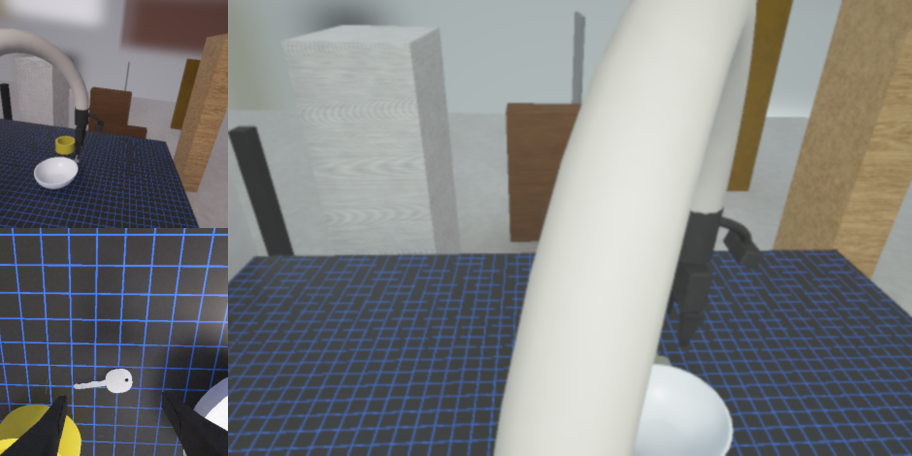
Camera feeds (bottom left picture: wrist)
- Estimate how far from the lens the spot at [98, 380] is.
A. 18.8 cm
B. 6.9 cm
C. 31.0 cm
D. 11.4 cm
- A
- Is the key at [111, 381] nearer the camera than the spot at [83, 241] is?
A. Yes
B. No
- B
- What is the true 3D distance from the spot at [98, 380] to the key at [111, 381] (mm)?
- 13 mm
